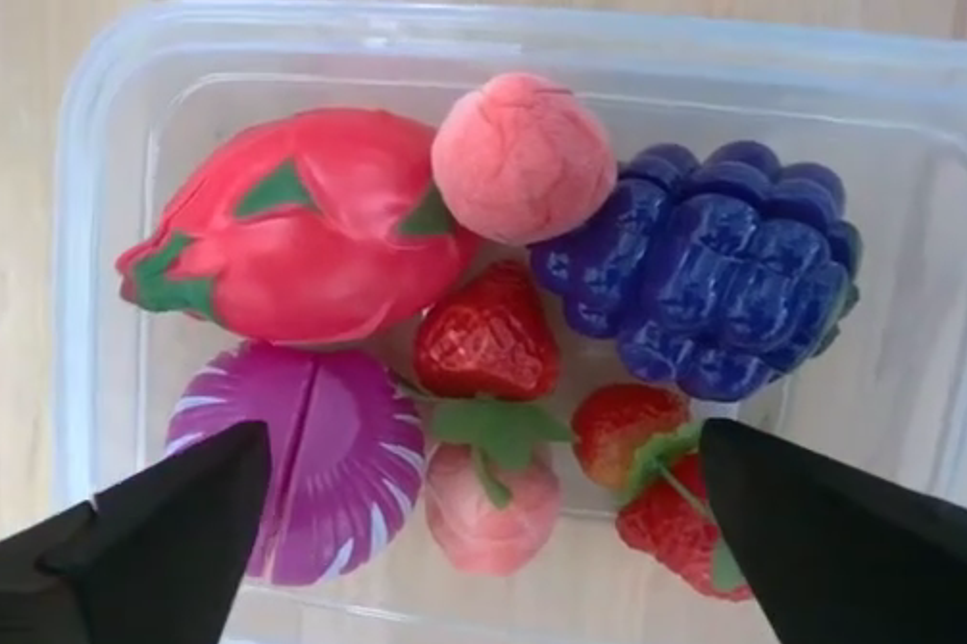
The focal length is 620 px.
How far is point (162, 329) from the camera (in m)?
0.167
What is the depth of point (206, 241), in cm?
10.9
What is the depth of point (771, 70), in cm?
14.1
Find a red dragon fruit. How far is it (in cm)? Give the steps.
Position in the image: (306, 222)
Endpoints: (242, 131), (334, 341)
Size in pixels = √((334 − 242)² + (341 − 131)²) = 229 px
Actual size ≈ 4.1 cm
Distance from the camera = focal length × actual size / size in pixels = 620 × 4.1 / 229 = 11.1 cm
